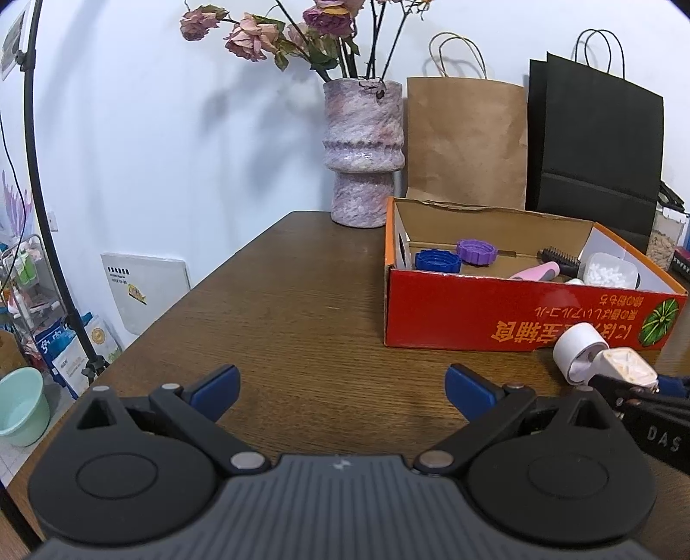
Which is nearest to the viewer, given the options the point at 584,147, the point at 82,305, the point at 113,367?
the point at 113,367

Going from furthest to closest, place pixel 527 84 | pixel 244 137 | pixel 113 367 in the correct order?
pixel 244 137 → pixel 527 84 → pixel 113 367

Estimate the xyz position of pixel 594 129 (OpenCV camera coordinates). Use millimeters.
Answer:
(394, -249, 343)

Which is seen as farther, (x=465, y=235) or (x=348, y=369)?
(x=465, y=235)

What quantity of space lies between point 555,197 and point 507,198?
0.08 m

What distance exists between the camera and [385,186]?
1.645 ft

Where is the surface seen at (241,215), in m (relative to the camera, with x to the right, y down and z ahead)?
(-0.233, -0.164, 0.697)

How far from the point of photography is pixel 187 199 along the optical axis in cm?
71.0

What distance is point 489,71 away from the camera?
1.426 feet

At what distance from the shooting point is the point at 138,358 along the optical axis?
0.786 ft

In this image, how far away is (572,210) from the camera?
1.343 feet

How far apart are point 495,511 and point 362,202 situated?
1.615 ft

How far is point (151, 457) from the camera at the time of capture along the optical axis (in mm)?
52

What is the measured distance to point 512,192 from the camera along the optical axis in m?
0.46

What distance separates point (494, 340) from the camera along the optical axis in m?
0.24

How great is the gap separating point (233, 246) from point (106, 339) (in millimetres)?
822

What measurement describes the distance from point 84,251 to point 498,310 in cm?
130.2

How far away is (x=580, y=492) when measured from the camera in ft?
0.13

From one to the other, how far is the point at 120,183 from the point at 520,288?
0.99m

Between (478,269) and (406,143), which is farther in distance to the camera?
(406,143)

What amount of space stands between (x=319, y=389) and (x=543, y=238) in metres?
0.39

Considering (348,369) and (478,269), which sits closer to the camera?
(348,369)

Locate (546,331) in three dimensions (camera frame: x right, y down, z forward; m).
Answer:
(0.168, 0.037, 0.227)
